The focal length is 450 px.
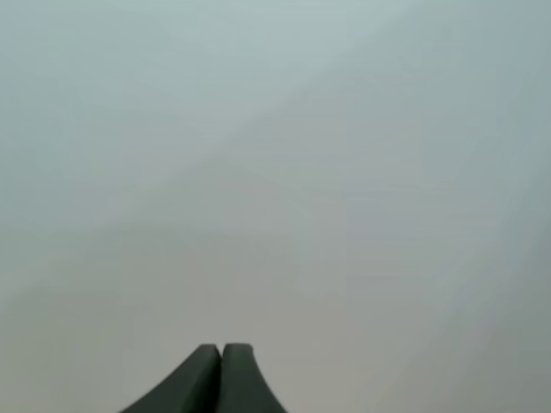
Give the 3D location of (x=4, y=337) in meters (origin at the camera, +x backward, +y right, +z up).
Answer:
(-0.436, -0.269, -0.130)

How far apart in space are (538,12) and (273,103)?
0.24 m

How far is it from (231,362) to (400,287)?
1.220ft

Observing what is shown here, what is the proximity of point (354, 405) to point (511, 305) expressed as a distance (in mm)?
197

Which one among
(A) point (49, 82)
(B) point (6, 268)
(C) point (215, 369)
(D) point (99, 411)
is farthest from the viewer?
(D) point (99, 411)

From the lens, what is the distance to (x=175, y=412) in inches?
2.82

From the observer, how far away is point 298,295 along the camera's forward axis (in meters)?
0.44

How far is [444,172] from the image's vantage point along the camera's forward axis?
0.42 metres

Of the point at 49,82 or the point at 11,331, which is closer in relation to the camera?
the point at 49,82

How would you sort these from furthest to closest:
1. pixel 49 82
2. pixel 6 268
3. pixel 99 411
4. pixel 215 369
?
pixel 99 411 → pixel 6 268 → pixel 49 82 → pixel 215 369

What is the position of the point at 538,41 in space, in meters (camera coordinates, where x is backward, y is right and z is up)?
(-0.398, 0.227, 0.142)

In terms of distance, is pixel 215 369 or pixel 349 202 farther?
pixel 349 202

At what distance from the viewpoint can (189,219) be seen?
0.41 metres

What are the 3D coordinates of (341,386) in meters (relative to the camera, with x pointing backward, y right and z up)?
(-0.472, 0.071, -0.194)

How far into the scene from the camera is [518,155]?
1.379 ft

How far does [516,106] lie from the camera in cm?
41.0

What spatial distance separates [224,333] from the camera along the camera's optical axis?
1.464 ft

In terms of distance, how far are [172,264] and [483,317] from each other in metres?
0.32

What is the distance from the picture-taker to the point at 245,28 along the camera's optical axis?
38.1cm

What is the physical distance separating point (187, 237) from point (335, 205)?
5.52 inches

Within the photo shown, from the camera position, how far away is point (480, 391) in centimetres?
48.5

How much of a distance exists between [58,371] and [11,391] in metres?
0.06
